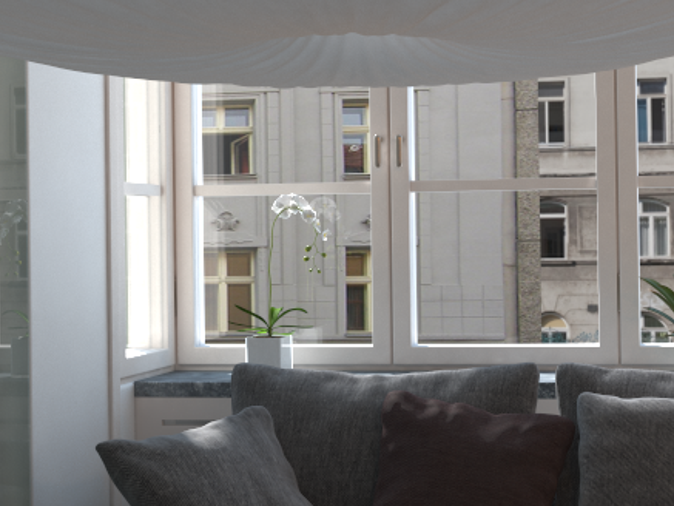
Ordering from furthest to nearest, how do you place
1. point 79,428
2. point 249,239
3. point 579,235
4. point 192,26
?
1. point 249,239
2. point 579,235
3. point 79,428
4. point 192,26

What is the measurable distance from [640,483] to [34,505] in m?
1.47

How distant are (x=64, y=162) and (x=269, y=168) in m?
60.7

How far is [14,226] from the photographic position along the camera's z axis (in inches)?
132

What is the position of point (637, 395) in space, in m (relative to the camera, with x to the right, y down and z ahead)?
(0.75, 0.36, 3.38)

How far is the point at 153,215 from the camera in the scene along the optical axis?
840 inches

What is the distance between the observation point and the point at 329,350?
4.21m

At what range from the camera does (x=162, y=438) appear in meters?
3.32

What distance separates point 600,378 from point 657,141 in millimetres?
56603

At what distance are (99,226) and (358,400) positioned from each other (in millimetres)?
880

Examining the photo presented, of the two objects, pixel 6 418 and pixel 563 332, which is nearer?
pixel 6 418

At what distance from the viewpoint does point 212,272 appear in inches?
2551

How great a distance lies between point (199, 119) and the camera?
41698 mm

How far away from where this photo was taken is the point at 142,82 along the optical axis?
36499 mm

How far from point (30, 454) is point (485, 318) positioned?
57369mm

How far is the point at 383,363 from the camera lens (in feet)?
13.7

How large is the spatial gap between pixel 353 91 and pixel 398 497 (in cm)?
6006

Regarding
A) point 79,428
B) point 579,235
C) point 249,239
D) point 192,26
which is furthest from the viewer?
point 249,239

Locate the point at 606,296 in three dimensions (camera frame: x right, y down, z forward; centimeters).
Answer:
(80, 13, 399)

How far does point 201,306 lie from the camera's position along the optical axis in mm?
41556

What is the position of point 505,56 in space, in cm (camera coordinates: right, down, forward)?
(22, -26, 178)

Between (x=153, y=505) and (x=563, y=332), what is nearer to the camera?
(x=153, y=505)
